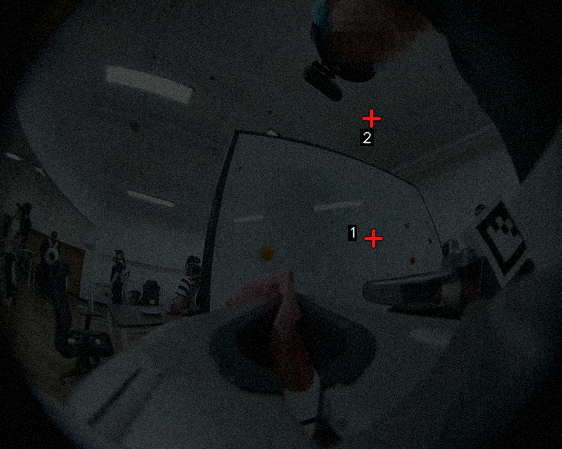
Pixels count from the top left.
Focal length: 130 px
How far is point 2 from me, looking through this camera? 165.2 centimeters or so.
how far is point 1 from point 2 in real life roughly 268.5 centimeters
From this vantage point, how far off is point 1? Approximately 35.7 centimeters.
